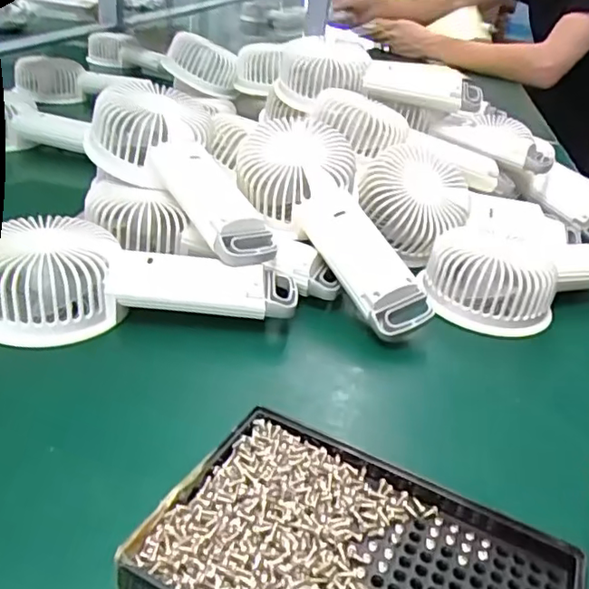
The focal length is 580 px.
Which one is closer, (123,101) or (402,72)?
(123,101)

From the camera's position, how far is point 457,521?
8.82 inches

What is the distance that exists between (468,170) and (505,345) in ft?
0.588

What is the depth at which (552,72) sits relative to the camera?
3.618 feet

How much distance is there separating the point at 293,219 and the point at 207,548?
0.753ft

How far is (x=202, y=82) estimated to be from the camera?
60.4cm

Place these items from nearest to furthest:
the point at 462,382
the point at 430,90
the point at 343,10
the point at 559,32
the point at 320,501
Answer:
the point at 320,501 → the point at 462,382 → the point at 430,90 → the point at 559,32 → the point at 343,10

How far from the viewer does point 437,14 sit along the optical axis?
1286mm

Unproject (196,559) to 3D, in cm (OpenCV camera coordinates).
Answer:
(-3.2, 8.7, 19.2)

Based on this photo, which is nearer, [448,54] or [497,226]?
[497,226]

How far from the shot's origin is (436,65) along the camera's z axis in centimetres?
116.6

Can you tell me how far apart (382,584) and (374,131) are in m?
0.344

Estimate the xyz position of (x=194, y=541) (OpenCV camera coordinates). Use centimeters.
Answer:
(-3.4, 8.4, 19.8)

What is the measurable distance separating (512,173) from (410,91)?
11.6 cm

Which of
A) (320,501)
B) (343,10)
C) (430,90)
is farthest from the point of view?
(343,10)

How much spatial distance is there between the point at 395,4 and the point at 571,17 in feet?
1.279

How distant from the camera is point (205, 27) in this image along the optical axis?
180.9 centimetres

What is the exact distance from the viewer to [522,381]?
12.73 inches

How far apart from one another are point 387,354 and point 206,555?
0.175 m

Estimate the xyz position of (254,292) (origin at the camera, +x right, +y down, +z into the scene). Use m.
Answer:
(-0.023, -0.001, 0.325)

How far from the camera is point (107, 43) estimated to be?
2.832 feet

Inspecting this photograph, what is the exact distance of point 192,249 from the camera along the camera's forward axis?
1.217 ft

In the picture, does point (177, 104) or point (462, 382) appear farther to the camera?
point (177, 104)
